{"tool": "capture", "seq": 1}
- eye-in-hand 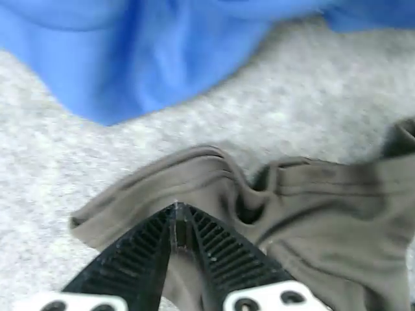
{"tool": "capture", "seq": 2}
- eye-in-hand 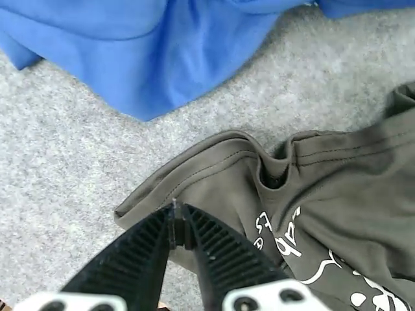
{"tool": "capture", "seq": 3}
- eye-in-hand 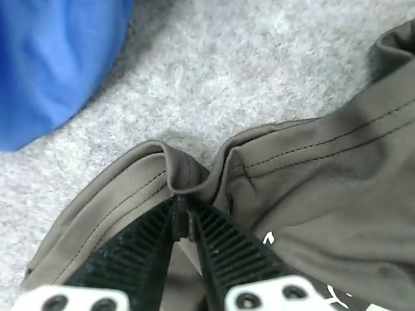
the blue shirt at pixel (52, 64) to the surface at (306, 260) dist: 0.140 m
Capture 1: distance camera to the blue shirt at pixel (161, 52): 0.138 m
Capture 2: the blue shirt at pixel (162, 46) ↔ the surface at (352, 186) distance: 0.140 m
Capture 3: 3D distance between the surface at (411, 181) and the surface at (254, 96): 0.080 m
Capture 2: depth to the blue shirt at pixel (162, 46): 0.160 m
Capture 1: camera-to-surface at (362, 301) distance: 0.197 m
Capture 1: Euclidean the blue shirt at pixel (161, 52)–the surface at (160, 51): 0.001 m
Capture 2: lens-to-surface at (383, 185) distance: 0.206 m
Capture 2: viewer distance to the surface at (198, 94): 0.174 m
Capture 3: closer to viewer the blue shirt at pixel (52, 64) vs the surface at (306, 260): the blue shirt at pixel (52, 64)
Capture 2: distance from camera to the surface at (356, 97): 0.188 m
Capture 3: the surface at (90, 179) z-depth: 0.143 m
